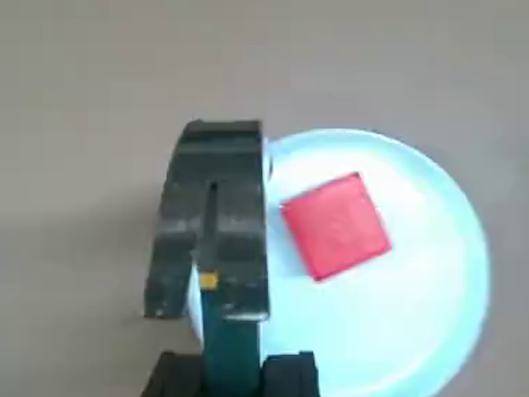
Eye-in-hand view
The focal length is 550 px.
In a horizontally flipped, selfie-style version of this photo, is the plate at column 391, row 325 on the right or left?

left

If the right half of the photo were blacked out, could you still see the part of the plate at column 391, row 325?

no

